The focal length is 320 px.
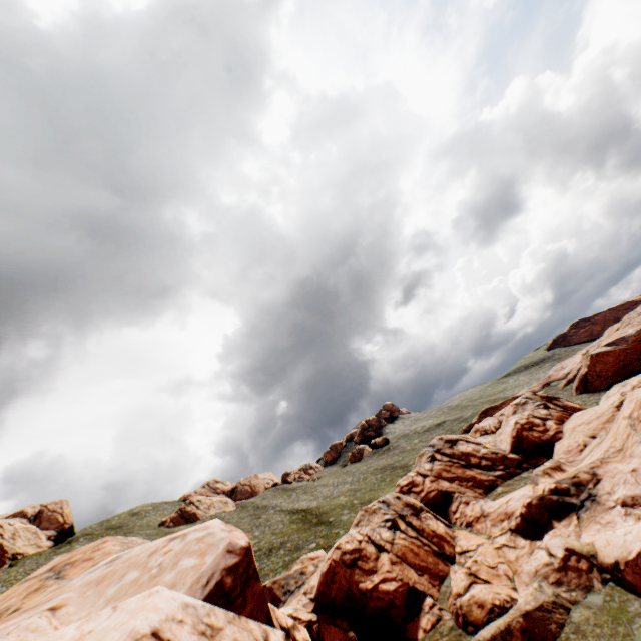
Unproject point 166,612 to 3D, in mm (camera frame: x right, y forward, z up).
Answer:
(-3431, 7152, -6515)

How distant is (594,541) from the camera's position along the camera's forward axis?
2147cm

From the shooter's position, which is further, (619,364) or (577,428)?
(619,364)

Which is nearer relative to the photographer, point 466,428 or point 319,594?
point 319,594

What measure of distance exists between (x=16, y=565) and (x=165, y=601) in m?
91.8

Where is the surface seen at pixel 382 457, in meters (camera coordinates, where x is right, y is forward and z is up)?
(15.11, 78.62, -33.54)

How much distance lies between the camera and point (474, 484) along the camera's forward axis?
129 feet

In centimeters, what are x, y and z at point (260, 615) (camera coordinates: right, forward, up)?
(-221, 1187, -1092)

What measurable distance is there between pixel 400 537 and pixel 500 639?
448 inches

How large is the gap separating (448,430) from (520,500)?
4733 cm

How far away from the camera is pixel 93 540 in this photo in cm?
7288

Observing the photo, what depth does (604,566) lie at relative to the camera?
788 inches

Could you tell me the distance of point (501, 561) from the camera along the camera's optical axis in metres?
25.2

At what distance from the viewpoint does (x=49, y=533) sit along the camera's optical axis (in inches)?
2985

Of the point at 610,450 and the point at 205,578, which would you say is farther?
the point at 610,450

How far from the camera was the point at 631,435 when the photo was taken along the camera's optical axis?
26094 mm

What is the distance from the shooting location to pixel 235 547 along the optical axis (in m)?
12.4

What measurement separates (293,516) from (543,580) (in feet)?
155

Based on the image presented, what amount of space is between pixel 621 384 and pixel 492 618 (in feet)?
121

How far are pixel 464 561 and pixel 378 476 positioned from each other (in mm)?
39362

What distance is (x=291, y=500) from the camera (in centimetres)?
6994

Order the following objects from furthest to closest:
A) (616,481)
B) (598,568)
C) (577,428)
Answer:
(577,428)
(616,481)
(598,568)

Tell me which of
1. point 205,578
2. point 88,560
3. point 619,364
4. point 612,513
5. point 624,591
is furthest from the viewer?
point 619,364
